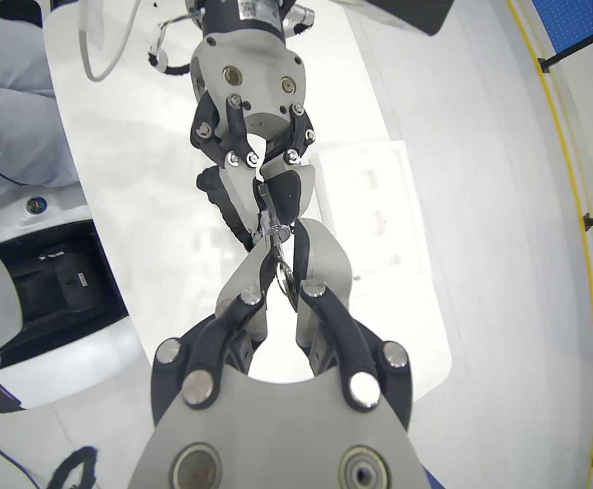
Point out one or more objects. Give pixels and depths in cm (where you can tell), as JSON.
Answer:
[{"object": "white foam tray", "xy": [371, 204], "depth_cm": 44.8}, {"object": "silver key", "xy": [283, 276]}]

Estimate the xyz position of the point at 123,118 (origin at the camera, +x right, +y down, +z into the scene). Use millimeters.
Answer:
(-282, -198, 363)

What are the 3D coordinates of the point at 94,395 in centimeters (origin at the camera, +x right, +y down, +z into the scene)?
(-80.6, 66.7, 84.0)

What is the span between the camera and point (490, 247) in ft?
4.591

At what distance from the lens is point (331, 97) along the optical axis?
461 millimetres

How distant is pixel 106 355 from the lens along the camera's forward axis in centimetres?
55.5

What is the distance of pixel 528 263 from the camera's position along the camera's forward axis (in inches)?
59.24

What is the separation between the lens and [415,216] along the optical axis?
0.460 meters

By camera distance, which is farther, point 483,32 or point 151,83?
point 483,32

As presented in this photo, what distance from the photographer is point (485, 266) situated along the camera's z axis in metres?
1.382

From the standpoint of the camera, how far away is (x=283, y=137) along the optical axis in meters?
0.161

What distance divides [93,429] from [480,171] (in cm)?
251.1

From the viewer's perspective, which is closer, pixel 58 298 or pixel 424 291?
pixel 424 291

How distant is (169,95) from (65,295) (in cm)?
63.3

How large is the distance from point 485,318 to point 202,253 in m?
1.833

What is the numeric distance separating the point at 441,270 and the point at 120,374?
5.610ft

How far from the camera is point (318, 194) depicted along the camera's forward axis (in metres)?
0.440

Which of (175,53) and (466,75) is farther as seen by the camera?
(466,75)
